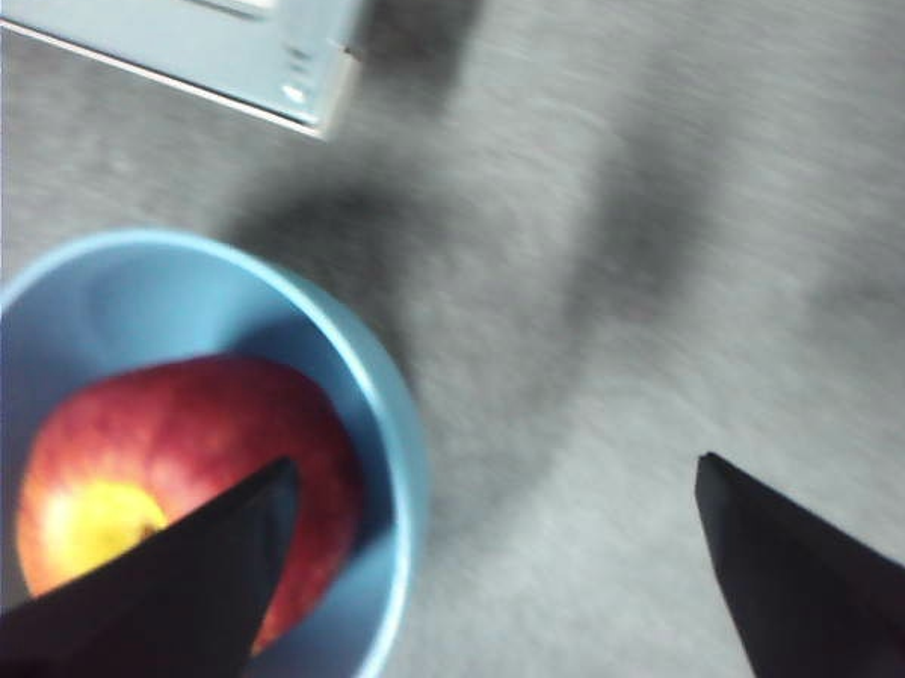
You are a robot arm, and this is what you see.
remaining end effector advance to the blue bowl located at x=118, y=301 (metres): 0.06
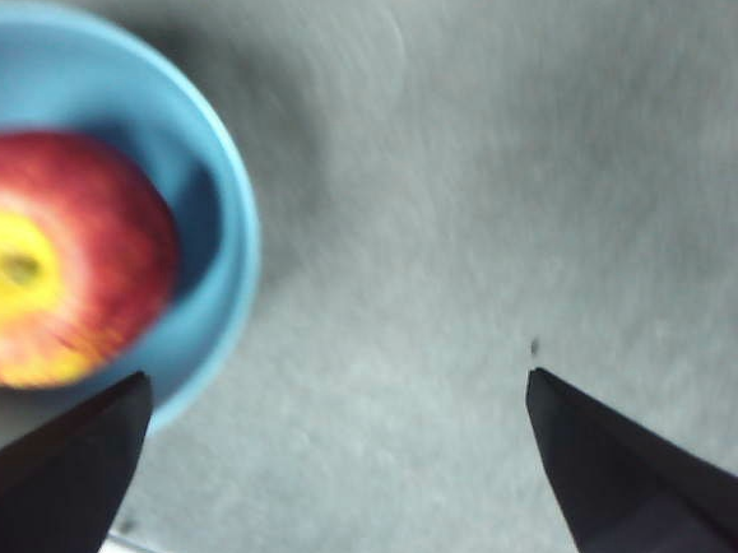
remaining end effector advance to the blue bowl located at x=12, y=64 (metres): 0.07
